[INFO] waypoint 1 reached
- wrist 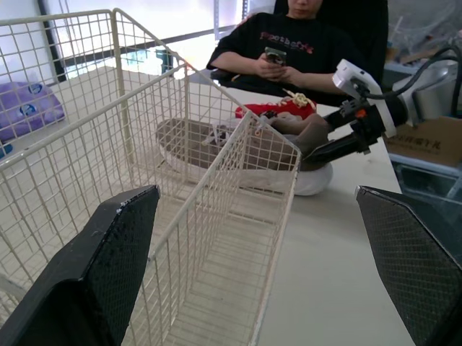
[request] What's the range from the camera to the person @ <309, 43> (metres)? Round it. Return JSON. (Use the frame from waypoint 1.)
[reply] {"estimate_m": 1.16}
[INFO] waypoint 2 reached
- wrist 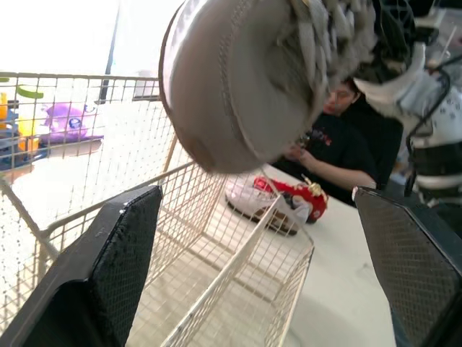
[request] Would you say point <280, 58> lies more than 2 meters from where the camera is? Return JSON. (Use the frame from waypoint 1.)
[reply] {"estimate": false}
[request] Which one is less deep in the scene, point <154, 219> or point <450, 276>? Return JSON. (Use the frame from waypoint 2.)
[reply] {"estimate": "point <450, 276>"}
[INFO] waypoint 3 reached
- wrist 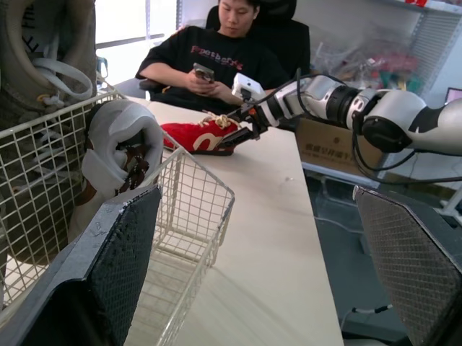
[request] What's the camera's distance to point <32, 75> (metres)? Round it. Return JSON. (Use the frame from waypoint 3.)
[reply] {"estimate_m": 0.18}
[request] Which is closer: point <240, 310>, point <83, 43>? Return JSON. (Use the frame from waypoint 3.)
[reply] {"estimate": "point <83, 43>"}
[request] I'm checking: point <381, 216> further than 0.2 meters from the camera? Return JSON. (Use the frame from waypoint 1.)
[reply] {"estimate": false}
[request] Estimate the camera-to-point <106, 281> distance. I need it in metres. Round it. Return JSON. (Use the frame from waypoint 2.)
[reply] {"estimate_m": 0.06}
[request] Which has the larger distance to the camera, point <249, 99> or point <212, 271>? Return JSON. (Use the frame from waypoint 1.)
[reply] {"estimate": "point <249, 99>"}
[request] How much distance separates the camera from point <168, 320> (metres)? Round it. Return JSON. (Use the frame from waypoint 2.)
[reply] {"estimate_m": 0.31}
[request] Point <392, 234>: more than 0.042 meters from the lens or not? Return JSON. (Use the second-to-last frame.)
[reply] {"estimate": true}
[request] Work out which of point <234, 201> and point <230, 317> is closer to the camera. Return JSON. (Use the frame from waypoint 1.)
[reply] {"estimate": "point <230, 317>"}
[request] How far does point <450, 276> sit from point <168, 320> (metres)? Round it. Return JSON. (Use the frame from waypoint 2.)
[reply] {"estimate_m": 0.31}
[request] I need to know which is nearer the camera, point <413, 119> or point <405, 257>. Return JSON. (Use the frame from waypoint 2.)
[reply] {"estimate": "point <405, 257>"}
